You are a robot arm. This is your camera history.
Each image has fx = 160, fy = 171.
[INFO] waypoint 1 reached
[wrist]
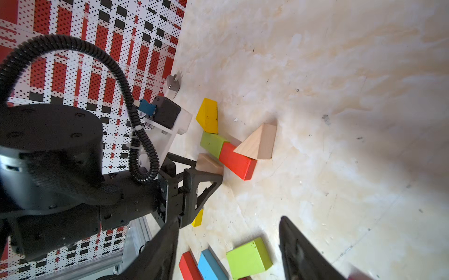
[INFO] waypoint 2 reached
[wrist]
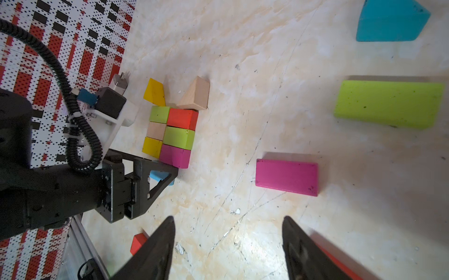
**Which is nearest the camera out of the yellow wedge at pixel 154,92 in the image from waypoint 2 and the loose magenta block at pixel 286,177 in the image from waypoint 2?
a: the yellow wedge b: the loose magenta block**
b

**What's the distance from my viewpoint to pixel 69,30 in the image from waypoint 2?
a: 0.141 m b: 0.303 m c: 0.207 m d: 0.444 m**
d

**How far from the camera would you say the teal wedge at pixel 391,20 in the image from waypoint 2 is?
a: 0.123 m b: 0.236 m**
a

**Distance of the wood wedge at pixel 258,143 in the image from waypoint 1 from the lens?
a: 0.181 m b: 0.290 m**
a

